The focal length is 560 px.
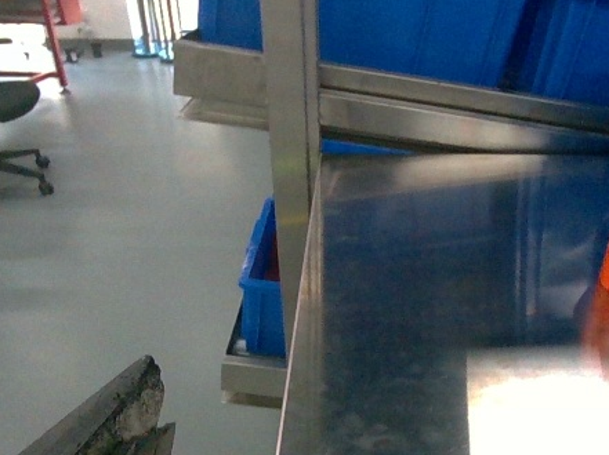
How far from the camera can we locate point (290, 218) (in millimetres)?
778

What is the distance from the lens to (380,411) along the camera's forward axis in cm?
31.8

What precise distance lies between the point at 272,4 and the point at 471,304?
42.1 cm

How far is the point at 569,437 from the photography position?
0.962 feet

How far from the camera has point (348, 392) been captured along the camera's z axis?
33.3 centimetres

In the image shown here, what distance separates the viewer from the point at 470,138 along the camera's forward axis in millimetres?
713

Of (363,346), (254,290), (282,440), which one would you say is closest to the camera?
(282,440)

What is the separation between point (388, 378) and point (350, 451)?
6.4 cm

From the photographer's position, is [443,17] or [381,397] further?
[443,17]

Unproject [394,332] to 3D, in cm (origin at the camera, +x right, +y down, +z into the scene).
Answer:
(6.3, 7.5, 38.6)

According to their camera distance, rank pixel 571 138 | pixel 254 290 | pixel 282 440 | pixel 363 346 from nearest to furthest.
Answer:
pixel 282 440, pixel 363 346, pixel 571 138, pixel 254 290

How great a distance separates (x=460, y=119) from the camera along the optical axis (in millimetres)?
702

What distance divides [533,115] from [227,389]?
701mm

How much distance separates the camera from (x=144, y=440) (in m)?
0.089

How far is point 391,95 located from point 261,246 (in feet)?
1.460

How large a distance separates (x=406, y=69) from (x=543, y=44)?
194mm

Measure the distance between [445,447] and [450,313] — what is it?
0.131 metres

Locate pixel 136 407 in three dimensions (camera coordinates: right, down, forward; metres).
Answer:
(-0.026, 0.028, 0.088)

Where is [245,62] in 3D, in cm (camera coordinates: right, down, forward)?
(-7.5, -20.9, 72.3)

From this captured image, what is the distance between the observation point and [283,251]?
0.797 m

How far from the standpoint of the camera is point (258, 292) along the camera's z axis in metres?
0.969

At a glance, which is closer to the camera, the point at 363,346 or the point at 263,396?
the point at 363,346

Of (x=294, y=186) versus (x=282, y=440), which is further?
(x=294, y=186)
